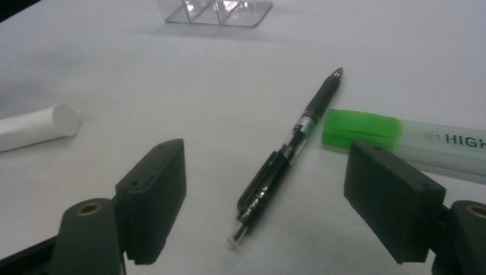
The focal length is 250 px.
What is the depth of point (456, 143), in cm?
12.8
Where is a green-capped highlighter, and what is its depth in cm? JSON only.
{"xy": [444, 146], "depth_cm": 12.9}
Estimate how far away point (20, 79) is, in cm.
28.0
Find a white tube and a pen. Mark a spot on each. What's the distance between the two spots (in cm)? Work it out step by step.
White tube: pixel (51, 123), depth ≈ 18.8 cm
Pen: pixel (260, 189), depth ≈ 14.0 cm
Difference across the image ≈ 16.1 cm
Depth difference = 18.8 − 14.0 = 4.8 cm
Total distance = √(difference across the image² + depth difference²) = √(16.1² + 4.8²) = 16.8 cm
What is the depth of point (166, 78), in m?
0.235
